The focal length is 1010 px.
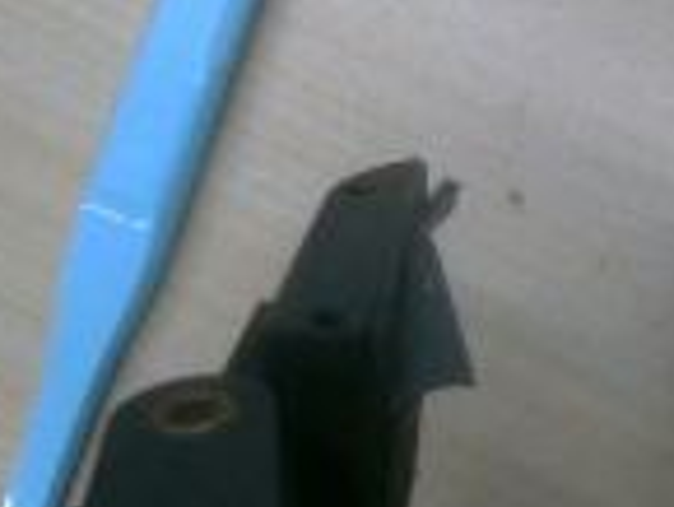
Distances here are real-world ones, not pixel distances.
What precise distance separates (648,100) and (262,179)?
0.051 metres

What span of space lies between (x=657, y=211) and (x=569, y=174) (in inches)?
0.47

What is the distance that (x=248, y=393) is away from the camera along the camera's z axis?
71 mm

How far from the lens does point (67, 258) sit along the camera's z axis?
0.139m

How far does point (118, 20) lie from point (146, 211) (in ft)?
0.092

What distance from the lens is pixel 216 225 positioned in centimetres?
13.6

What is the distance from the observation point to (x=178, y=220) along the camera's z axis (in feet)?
0.448

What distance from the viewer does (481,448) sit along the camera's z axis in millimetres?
124

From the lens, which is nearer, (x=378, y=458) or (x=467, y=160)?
(x=378, y=458)

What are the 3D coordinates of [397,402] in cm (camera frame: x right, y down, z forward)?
(0.5, 1.1, 7.7)

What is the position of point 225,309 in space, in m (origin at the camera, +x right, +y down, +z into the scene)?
(-0.014, 0.007, 0.134)

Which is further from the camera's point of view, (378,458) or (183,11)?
(183,11)

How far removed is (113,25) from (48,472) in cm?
5.9

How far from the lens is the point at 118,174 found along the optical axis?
13.8 cm

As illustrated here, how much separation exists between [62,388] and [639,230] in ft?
0.248

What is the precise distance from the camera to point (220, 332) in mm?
134

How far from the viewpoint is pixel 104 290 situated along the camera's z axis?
137 millimetres

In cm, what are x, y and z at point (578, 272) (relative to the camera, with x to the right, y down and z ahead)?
(3.0, 0.2, 12.3)

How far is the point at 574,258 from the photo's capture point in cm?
12.3
